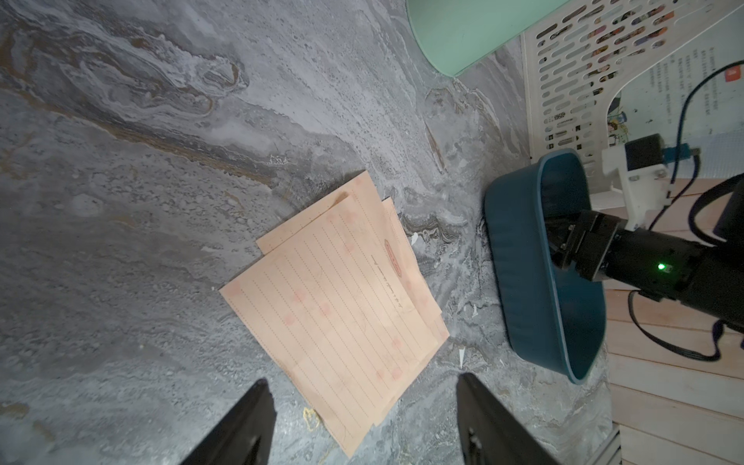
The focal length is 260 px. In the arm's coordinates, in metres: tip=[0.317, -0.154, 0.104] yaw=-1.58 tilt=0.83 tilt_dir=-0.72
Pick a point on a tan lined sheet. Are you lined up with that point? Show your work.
Tan lined sheet: pixel (321, 302)
Spot straight below the gripper: (284, 337)
Offset right in the picture ≈ 0.025 m
Offset up in the picture ≈ 0.019 m
Picture right, in the arm's axes = (cos(yaw), sin(yaw)) = (cos(-1.58), sin(-1.58)) = (-0.009, -1.000)
Picture up, in the arm's axes = (-sin(yaw), cos(yaw)) = (1.000, -0.009)
Move = offset right · picture right + offset up · picture up = 0.025 · (-0.009, -1.000) + 0.019 · (1.000, -0.009) = (0.019, -0.025) m
Goal = tip + move = (0.317, -0.154) + (0.019, -0.025) = (0.336, -0.179) m
Distance to move = √(0.019² + (-0.025)²) = 0.031 m
Lined up (within 0.02 m)? 0.031 ≥ 0.02, so no
